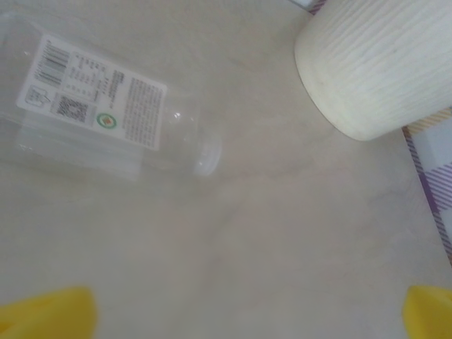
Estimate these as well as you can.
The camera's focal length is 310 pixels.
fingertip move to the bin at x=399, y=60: Right 18.5 cm / up 4.8 cm / forward 32.9 cm.
